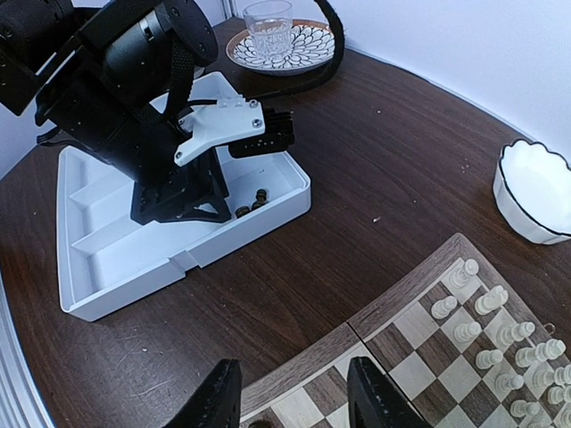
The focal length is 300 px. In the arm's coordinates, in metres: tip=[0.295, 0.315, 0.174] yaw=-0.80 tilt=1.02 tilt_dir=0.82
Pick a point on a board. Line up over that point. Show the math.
Board: pixel (413, 347)
Spot straight below the gripper: (310, 386)
Error right in the picture ≈ 0.083 m
Error up in the picture ≈ 0.024 m
Picture right, in the arm's axes = (cos(yaw), sin(yaw)) = (cos(-0.80), sin(-0.80)) = (0.697, -0.717)
Picture up, in the arm's axes = (-sin(yaw), cos(yaw)) = (0.717, 0.697)
Move = error right × picture right + error up × picture up = 0.083 × (0.697, -0.717) + 0.024 × (0.717, 0.697) = (0.075, -0.043) m
New position = tip + move = (0.295, 0.315) + (0.075, -0.043) = (0.370, 0.272) m
Distance to move = √(0.075² + (-0.043)²) = 0.086 m
Lined up before moving (within 0.02 m)? 0.086 ≥ 0.02, so no
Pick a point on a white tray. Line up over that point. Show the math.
White tray: pixel (116, 260)
Spot straight below the gripper: (310, 386)
Error right in the picture ≈ -0.212 m
Error up in the picture ≈ 0.120 m
Picture right, in the arm's axes = (cos(yaw), sin(yaw)) = (cos(-0.80), sin(-0.80)) = (0.697, -0.717)
Picture up, in the arm's axes = (-sin(yaw), cos(yaw)) = (0.717, 0.697)
Move = error right × picture right + error up × picture up = -0.212 × (0.697, -0.717) + 0.120 × (0.717, 0.697) = (-0.062, 0.236) m
New position = tip + move = (0.295, 0.315) + (-0.062, 0.236) = (0.233, 0.551) m
Distance to move = √((-0.062)² + 0.236²) = 0.244 m
Lined up before moving (within 0.02 m)? 0.244 ≥ 0.02, so no
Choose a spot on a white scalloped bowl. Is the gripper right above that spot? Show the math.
White scalloped bowl: pixel (532, 182)
Spot straight below the gripper: (310, 386)
Error right in the picture ≈ 0.299 m
Error up in the picture ≈ 0.195 m
Picture right, in the arm's axes = (cos(yaw), sin(yaw)) = (cos(-0.80), sin(-0.80)) = (0.697, -0.717)
Picture up, in the arm's axes = (-sin(yaw), cos(yaw)) = (0.717, 0.697)
Move = error right × picture right + error up × picture up = 0.299 × (0.697, -0.717) + 0.195 × (0.717, 0.697) = (0.348, -0.078) m
New position = tip + move = (0.295, 0.315) + (0.348, -0.078) = (0.643, 0.237) m
Distance to move = √(0.348² + (-0.078)²) = 0.357 m
Lined up (within 0.02 m)? 0.357 ≥ 0.02, so no
